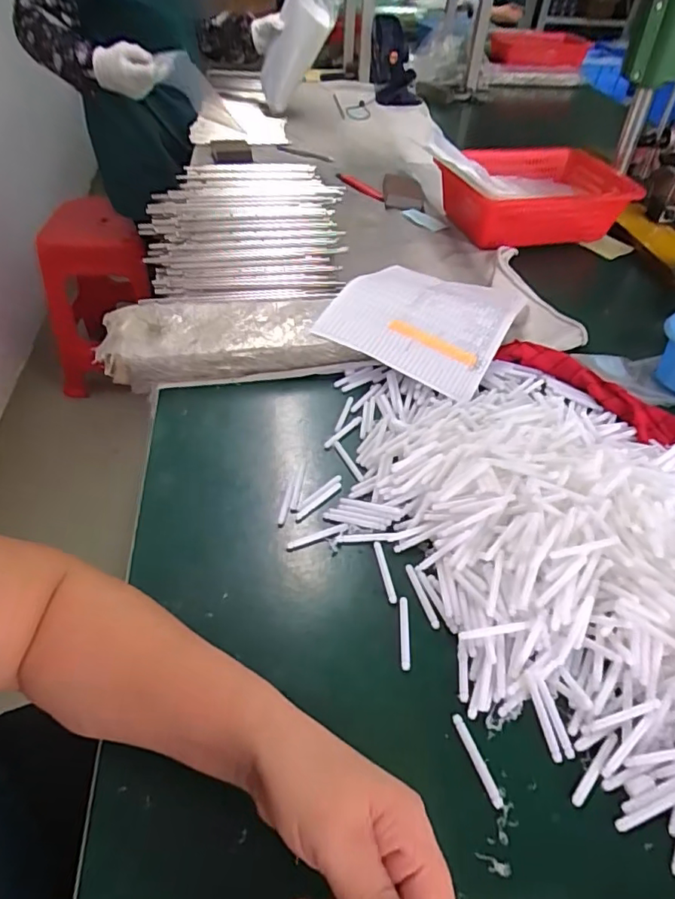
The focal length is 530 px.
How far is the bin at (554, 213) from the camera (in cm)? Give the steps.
Edge pixels: (443, 201), (643, 196)
Actual span ≈ 35.7 cm
Apparent span = √((643 - 443)² + (201 - 196)²) = 200 px
Distance = focal length · actual span / apparent span = 530 · 35.7 / 200 = 94.6 cm
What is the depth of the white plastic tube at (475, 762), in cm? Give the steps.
Edge pixels: (454, 714), (501, 810)
Actual span ≈ 7.3 cm
Apparent span = √((501 - 454)² + (810 - 714)²) = 107 px
Distance = focal length · actual span / apparent span = 530 · 7.3 / 107 = 36.2 cm
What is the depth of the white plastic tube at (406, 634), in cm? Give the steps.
Edge pixels: (403, 596), (406, 672)
Actual span ≈ 6.0 cm
Apparent span = √((406 - 403)² + (672 - 596)²) = 76 px
Distance = focal length · actual span / apparent span = 530 · 6.0 / 76 = 41.8 cm
